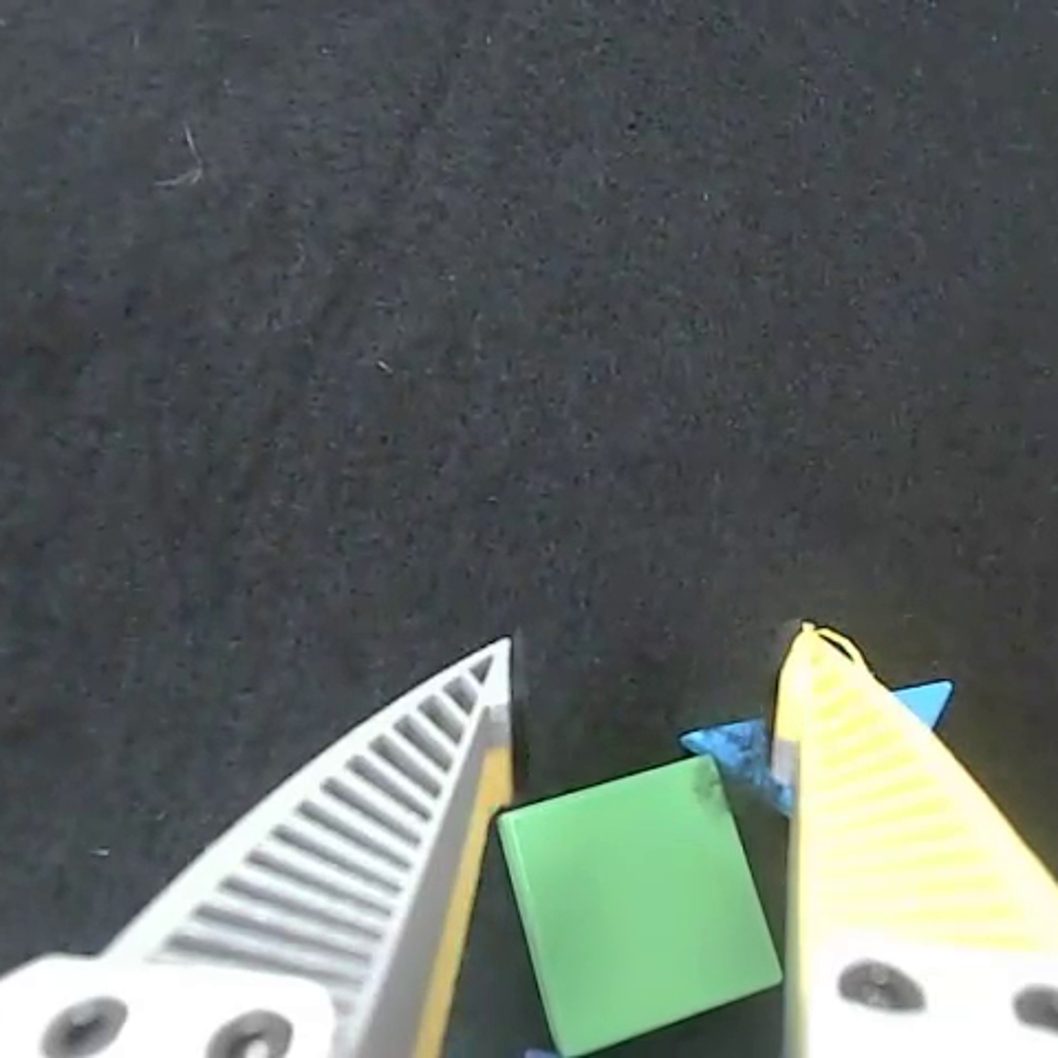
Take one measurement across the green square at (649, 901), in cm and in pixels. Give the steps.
True size ≈ 3.4 cm
Opposite edges: (527, 938), (747, 873)
Size in the image = √((747 − 527)² + (938 − 873)²) = 229 px
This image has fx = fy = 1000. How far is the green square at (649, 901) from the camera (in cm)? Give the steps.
Depth = focal length × true size / size in the image = 1000 × 3.4 / 229 = 14.8 cm
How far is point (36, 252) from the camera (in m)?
0.180
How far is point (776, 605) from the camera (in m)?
0.179
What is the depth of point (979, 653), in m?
0.182
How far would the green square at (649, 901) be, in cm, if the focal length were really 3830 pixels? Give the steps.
Depth = focal length × true size / size in the image = 3830 × 3.4 / 229 = 56.9 cm
